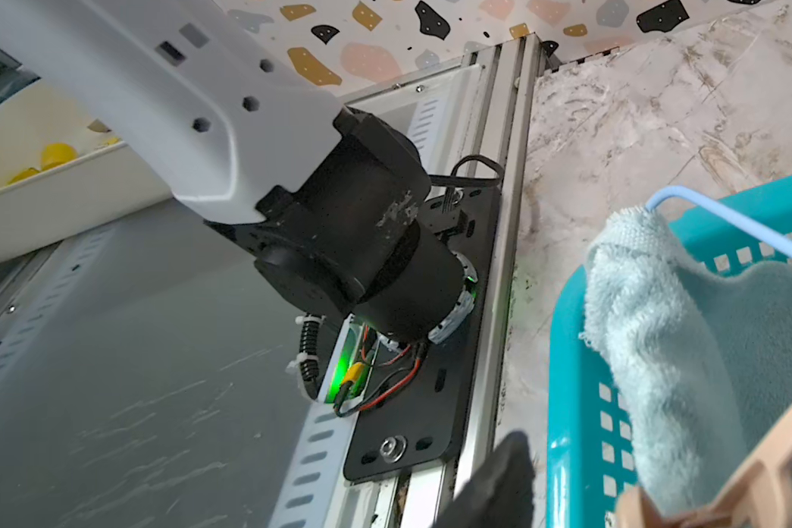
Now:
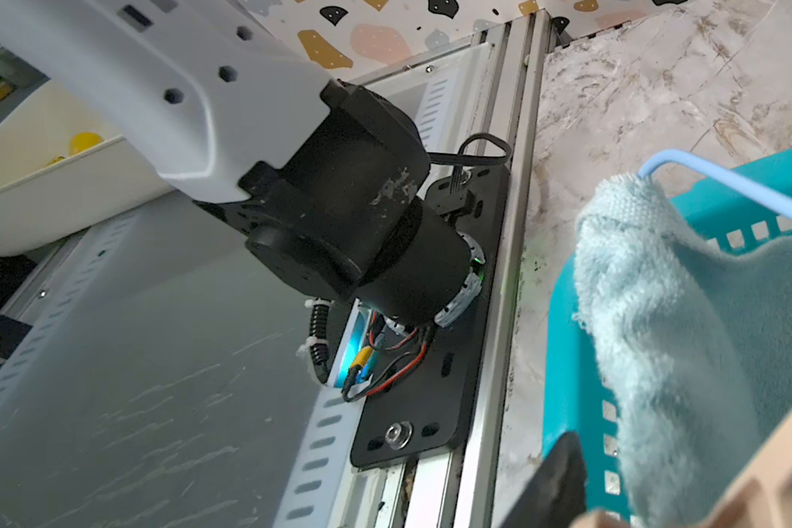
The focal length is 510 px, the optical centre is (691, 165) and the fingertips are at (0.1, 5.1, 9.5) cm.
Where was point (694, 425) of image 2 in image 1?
[696, 427]
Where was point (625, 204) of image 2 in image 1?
[635, 234]
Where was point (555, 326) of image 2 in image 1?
[557, 343]
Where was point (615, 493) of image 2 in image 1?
[612, 496]
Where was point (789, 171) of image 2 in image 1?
[771, 202]
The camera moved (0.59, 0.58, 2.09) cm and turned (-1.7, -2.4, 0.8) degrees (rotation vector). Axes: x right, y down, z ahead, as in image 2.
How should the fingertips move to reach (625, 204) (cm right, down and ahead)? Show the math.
In image 1: (635, 234)
Lens distortion: small
With the camera's turn undone = (635, 234) rotated by (1.7, 2.4, -0.8) degrees = (658, 219)
Parallax in x = 658 - 625 = 33 px
Pixels from centre = 658 - 691 = -33 px
Depth = (focal length · move right - pixels from centre · move ahead) / parallax = (510 · 0.59 - (-33) · 2.09) / 33 = (300.9 - (-68.97)) / 33 = 369.87 / 33 = 11.2 cm
Right of the camera = (x - centre x) · depth / focal length = (625 - 691) · 11.2 / 510 = -1.4 cm
Down from the camera = (y - centre y) · depth / focal length = (204 - 165) · 11.2 / 510 = 0.9 cm
Offset = (right, down, depth) - fingertips = (-1.4, 0.9, 11.2) - (0.1, 5.1, 9.5) = (-1.5, -4.2, 1.7) cm
Between the fingers? no
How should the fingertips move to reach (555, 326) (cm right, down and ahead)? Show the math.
In image 1: (557, 343)
Lens distortion: small
With the camera's turn undone = (557, 343) rotated by (1.7, 2.4, -0.8) degrees = (583, 326)
Parallax in x = 583 - 555 = 28 px
Pixels from centre = 583 - 691 = -108 px
Depth = (focal length · move right - pixels from centre · move ahead) / parallax = (510 · 0.59 - (-108) · 2.09) / 28 = (300.9 - (-225.72)) / 28 = 526.62 / 28 = 18.8 cm
Right of the camera ≈ -5.0 cm
Down from the camera ≈ 5.5 cm
Offset = (right, down, depth) - fingertips = (-5.0, 5.5, 18.8) - (0.1, 5.1, 9.5) = (-5.1, 0.4, 9.3) cm
Between the fingers? no
